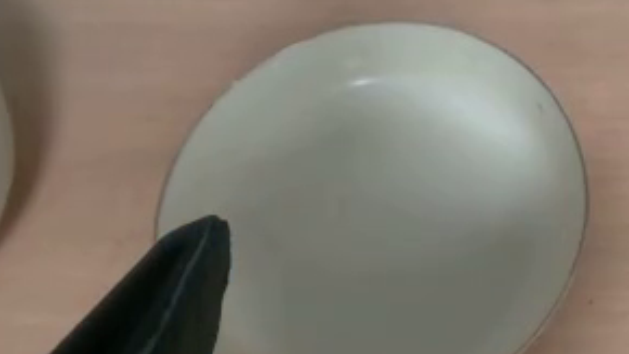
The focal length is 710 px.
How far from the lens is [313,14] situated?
11.35 inches

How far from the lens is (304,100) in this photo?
0.265 m

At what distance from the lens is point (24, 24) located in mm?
325

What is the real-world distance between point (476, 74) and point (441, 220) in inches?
2.05

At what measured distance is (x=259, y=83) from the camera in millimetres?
274

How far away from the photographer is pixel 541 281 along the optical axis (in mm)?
204

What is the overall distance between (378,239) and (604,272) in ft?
0.234

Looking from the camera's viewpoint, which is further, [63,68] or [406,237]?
[63,68]

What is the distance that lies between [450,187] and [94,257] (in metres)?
0.121

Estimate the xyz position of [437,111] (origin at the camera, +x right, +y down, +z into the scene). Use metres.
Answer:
(0.042, -0.022, 0.244)

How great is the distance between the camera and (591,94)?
0.236 meters

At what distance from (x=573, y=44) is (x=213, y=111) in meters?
0.132

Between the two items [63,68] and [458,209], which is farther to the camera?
[63,68]

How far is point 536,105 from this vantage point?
0.228m

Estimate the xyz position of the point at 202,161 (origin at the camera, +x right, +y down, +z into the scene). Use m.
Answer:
(-0.037, -0.004, 0.262)

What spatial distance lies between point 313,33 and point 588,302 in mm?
147

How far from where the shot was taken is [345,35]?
0.890 ft

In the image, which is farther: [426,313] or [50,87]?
[50,87]

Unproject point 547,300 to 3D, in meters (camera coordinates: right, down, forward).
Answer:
(0.069, 0.036, 0.200)

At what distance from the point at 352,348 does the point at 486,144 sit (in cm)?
8.1

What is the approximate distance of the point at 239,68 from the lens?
283mm
